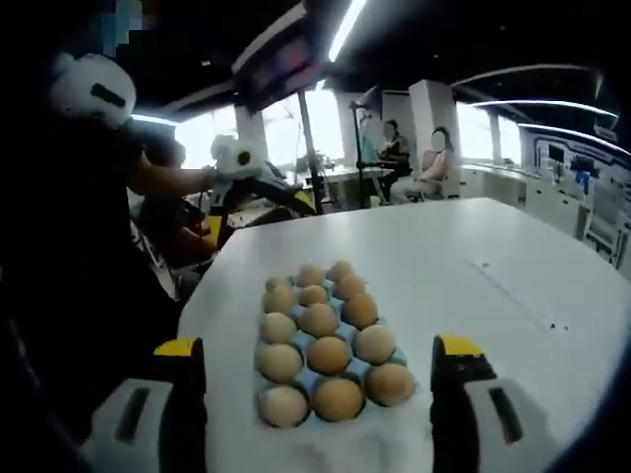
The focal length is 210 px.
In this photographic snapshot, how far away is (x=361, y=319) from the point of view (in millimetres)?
212

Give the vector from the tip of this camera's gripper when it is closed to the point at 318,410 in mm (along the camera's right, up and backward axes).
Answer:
(-11, -76, 4)

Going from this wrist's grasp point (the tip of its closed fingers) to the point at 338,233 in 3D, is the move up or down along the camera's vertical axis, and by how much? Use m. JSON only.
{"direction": "up", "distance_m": 0.081}

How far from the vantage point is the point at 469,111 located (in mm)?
3143

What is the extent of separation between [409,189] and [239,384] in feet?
7.41

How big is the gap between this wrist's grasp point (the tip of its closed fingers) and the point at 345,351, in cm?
6.3

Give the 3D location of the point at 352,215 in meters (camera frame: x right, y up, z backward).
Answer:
(0.118, 0.094, -0.703)

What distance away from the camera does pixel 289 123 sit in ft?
12.00

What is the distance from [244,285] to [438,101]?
182.70 inches

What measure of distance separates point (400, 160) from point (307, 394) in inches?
101.93

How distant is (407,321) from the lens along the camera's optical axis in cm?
24.2

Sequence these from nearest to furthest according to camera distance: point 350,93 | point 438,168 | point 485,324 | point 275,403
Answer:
1. point 275,403
2. point 485,324
3. point 438,168
4. point 350,93

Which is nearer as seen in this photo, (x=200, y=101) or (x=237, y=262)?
(x=237, y=262)

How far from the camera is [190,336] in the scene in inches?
9.75

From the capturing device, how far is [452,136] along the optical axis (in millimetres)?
3225

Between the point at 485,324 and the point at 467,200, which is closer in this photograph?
the point at 485,324

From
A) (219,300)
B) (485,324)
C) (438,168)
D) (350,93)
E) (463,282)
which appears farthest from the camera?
(350,93)

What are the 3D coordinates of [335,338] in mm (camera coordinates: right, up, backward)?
(17, -92, -185)

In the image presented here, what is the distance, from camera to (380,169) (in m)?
2.03

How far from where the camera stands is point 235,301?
32.8cm

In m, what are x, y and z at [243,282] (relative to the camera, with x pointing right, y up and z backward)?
(-0.148, -0.078, -0.385)

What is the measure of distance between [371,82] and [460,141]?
2.30 metres

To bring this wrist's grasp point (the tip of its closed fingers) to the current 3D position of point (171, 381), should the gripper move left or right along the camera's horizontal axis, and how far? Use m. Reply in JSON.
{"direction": "left", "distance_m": 0.071}

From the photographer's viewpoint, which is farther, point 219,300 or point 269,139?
point 269,139

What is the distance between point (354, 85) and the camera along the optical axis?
133.36 inches

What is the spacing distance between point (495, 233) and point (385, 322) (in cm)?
49.4

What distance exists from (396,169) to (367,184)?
449mm
